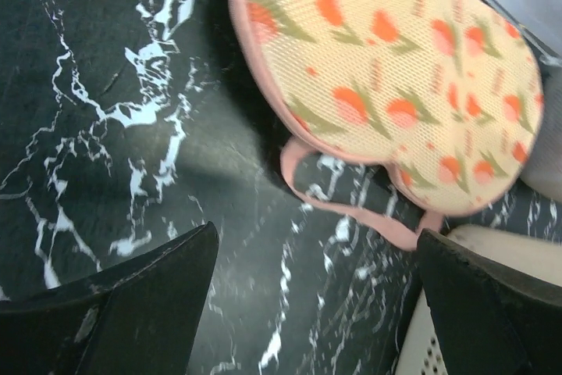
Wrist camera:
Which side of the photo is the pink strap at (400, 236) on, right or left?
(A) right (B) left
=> (A)
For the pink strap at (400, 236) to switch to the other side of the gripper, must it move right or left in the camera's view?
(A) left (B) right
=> (A)
